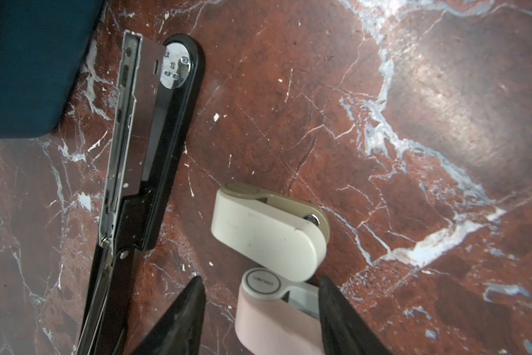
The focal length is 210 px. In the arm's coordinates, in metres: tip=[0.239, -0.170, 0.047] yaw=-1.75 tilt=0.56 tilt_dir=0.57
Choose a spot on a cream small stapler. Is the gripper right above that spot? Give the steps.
Cream small stapler: at (273, 227)
Where the gripper would land: (286, 247)
Gap right in the picture ≈ 0.006 m (measured in the arm's xy plane; from this camera angle, the point appears left of the landing spot)
Gap up in the picture ≈ 0.025 m
Picture right, in the arm's axes = (cos(yaw), sin(yaw)) = (cos(-1.75), sin(-1.75)) = (-0.178, -0.984)
Picture up, in the arm's axes = (-sin(yaw), cos(yaw)) = (0.984, -0.178)
Move = gap right × picture right + gap up × picture up = 0.006 × (-0.178, -0.984) + 0.025 × (0.984, -0.178) = (0.024, -0.010) m
Target = tip + move = (0.239, -0.170) + (0.024, -0.010) = (0.263, -0.180) m
Length of the move = √(0.024² + (-0.010)²) = 0.026 m
Lined up (within 0.02 m)? 0.026 ≥ 0.02, so no
